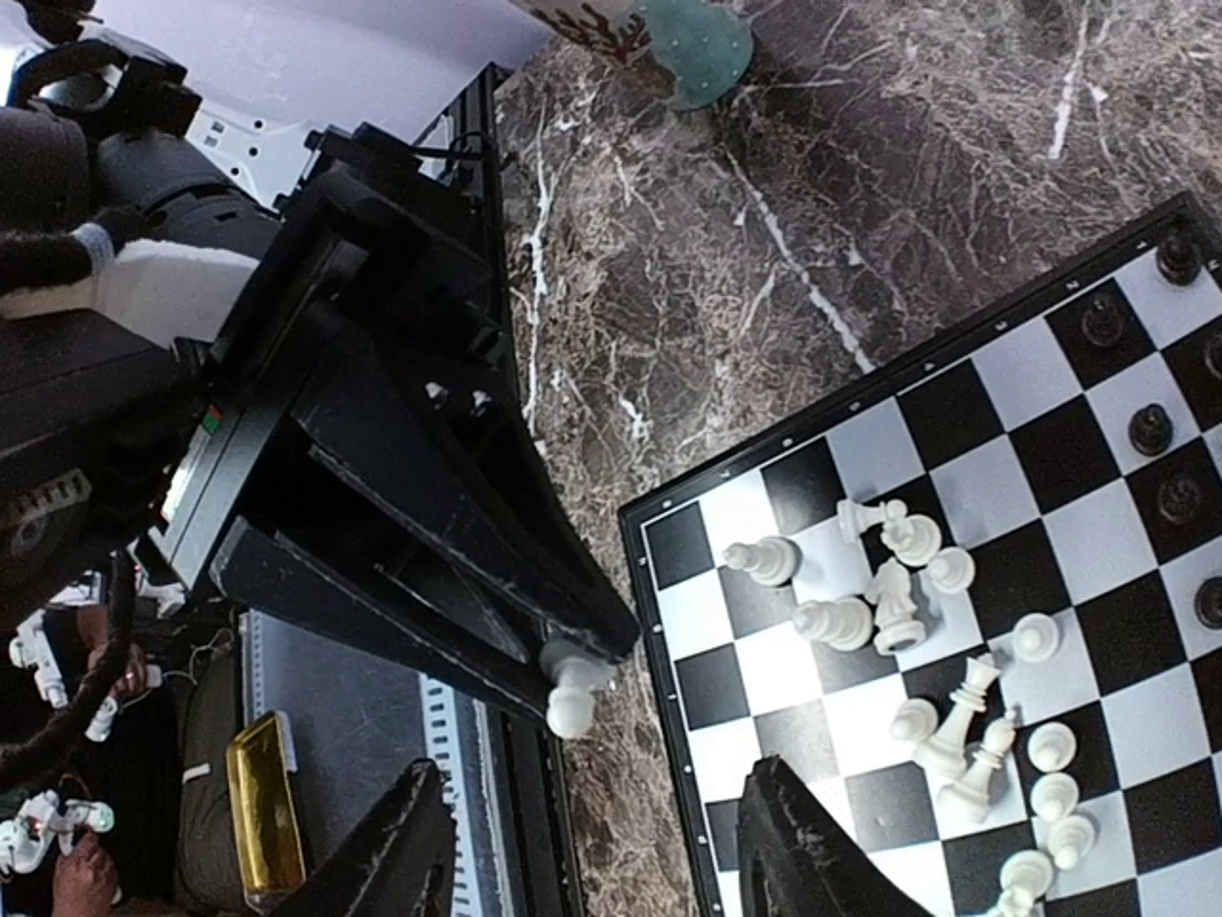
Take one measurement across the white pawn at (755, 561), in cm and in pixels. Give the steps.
Physical size ≈ 2.8 cm
Edges: (726, 561), (799, 561)
Size in pixels = 799 - 726 = 73 px
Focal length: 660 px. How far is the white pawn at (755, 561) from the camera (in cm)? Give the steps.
Distance from the camera = focal length · physical size / size in pixels = 660 · 2.8 / 73 = 25.3 cm
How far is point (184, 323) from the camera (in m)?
0.10
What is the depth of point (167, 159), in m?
0.14
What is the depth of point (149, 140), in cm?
14.8
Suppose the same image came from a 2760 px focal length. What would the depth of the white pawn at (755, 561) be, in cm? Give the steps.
Distance from the camera = focal length · physical size / size in pixels = 2760 · 2.8 / 73 = 105.9 cm
